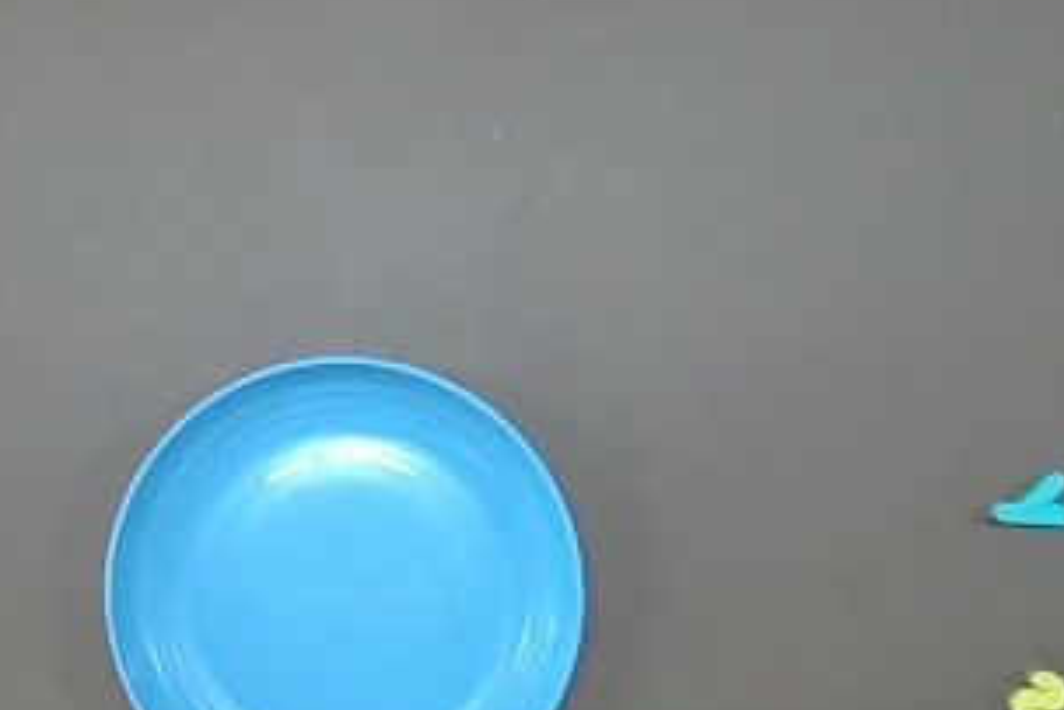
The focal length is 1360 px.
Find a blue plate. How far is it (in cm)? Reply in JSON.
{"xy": [341, 568], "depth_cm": 57.5}
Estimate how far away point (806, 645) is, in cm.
57.8
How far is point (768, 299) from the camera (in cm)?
56.9
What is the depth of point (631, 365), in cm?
57.3
